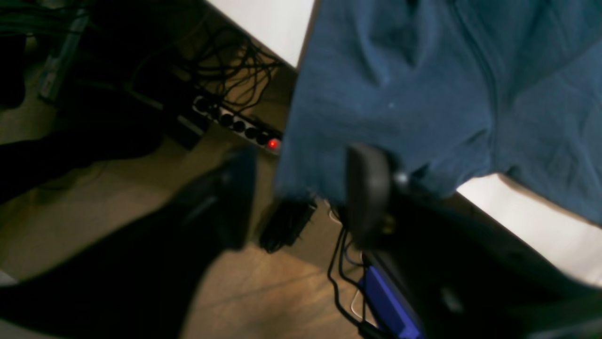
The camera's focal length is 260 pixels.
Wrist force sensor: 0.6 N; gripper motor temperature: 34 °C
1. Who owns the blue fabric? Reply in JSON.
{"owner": null, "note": "can't tell from the photo"}
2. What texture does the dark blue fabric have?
Wrinkled, with creases and a seam
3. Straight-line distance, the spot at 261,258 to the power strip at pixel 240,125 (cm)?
57.4 cm
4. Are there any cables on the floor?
Yes, there are black cables on the floor.
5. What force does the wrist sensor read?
0.6 N
